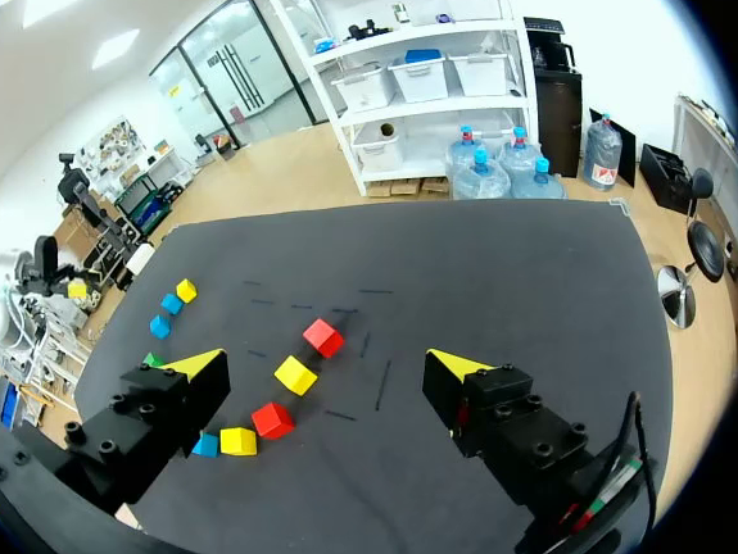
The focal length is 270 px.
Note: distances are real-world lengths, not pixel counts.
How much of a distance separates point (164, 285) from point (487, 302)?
0.671 meters

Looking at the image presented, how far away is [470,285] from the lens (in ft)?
1.032

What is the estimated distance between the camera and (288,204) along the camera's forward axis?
2081 mm

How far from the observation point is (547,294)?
0.890 feet

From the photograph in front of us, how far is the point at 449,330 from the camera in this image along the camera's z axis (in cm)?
28.9

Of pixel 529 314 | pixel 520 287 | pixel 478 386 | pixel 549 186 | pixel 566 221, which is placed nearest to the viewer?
pixel 478 386

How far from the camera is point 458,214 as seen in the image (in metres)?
0.393

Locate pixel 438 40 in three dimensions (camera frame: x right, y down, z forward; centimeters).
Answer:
(48.2, -140.0, 112.6)

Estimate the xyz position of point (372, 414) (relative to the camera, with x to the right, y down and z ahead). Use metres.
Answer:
(0.007, 0.141, 0.252)

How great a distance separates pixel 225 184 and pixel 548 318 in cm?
359.9

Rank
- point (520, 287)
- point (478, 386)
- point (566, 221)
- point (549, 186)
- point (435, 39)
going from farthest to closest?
point (435, 39) → point (549, 186) → point (566, 221) → point (520, 287) → point (478, 386)

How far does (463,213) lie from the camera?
39.2 cm

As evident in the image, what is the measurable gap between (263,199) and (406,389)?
2.407m

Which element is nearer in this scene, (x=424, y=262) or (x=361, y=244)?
(x=424, y=262)

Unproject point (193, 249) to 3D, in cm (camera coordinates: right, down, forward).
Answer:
(-44.4, -6.5, 58.2)

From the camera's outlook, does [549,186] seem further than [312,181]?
No

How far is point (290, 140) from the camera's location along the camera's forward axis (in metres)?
3.202

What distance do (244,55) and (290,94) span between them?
97.3 cm

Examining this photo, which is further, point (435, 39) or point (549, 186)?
point (435, 39)

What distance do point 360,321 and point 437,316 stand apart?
93mm

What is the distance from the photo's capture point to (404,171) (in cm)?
155.5

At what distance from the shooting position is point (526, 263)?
0.305 meters

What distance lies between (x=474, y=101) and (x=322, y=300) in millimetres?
1287
